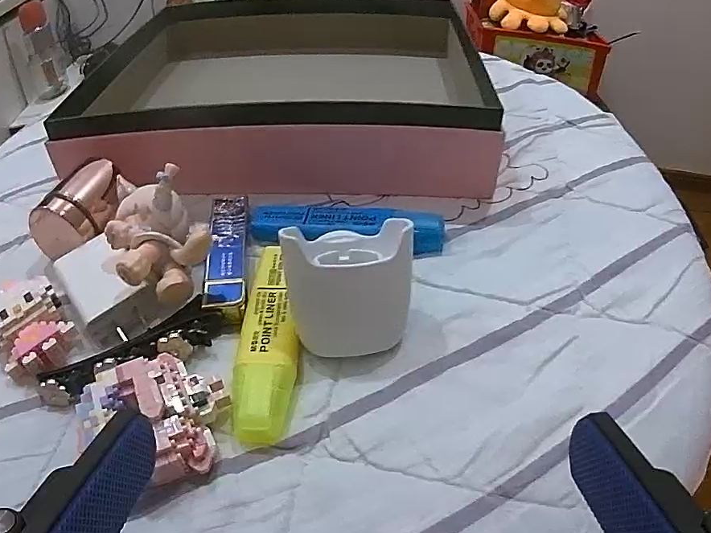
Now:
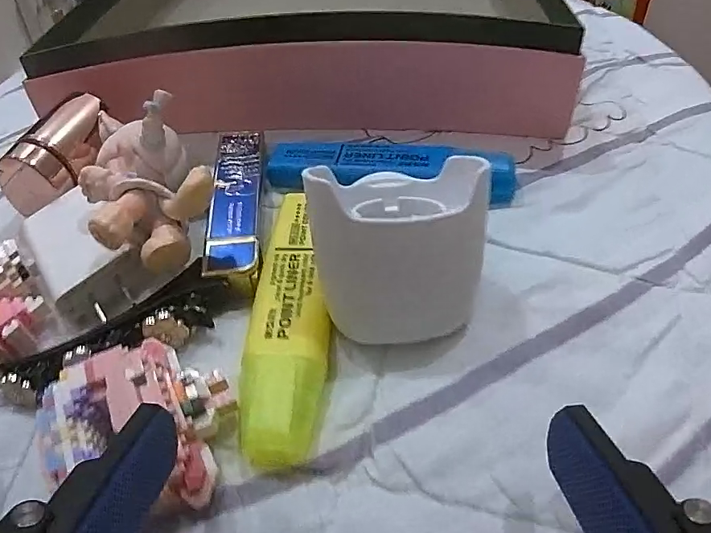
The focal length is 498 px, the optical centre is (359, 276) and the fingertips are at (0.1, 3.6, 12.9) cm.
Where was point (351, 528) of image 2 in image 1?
[314, 487]
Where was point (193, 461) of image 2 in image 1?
[199, 438]
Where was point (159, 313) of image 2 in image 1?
[170, 334]
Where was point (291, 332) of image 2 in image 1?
[270, 348]
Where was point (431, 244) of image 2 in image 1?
[371, 284]
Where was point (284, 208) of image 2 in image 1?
[264, 257]
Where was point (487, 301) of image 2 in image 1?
[417, 326]
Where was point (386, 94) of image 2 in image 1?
[344, 166]
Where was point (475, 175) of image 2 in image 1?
[400, 233]
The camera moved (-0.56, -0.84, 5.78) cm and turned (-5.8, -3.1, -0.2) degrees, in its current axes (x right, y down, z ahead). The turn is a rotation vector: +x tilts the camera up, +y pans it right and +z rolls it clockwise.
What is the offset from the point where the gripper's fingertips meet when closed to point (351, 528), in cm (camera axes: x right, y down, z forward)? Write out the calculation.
In image 1: (314, 487)
Lens distortion: large, but it mostly cancels out here
Corrected for the turn = (314, 487) rotated by (5.8, 3.1, 0.2) degrees = (342, 429)
Shift in y = 429 - 528 = -99 px
Pixels from centre = 429 - 276 = 153 px
Depth = (focal length × move down - pixels from centre × move ahead) / shift = (498 × (-0.84) - 153 × 5.78) / (-99) = (-418.32 - 884.34) / (-99) = -1302.66 / (-99) = 13.2 cm
Right of the camera ≈ -0.2 cm
Down from the camera ≈ 7.4 cm
Offset = (right, down, depth) - fingertips = (-0.2, 7.4, 13.2) - (0.1, 3.6, 12.9) = (-0.3, 3.8, 0.3) cm
Would the fingertips close on that exact spot? no
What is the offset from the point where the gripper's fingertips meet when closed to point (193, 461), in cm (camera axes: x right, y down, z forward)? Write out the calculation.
In image 1: (199, 438)
Lens distortion: large, but it mostly cancels out here
Corrected for the turn = (199, 438) rotated by (5.8, 3.1, 0.2) degrees = (232, 381)
Shift in y = 381 - 461 = -80 px
Pixels from centre = 381 - 276 = 105 px
Depth = (focal length × move down - pixels from centre × move ahead) / shift = (498 × (-0.84) - 105 × 5.78) / (-80) = (-418.32 - 606.9) / (-80) = -1025.22 / (-80) = 12.8 cm
Right of the camera ≈ -4.7 cm
Down from the camera ≈ 5.2 cm
Offset = (right, down, depth) - fingertips = (-4.7, 5.2, 12.8) - (0.1, 3.6, 12.9) = (-4.8, 1.6, -0.1) cm
Would the fingertips close on that exact spot? maybe
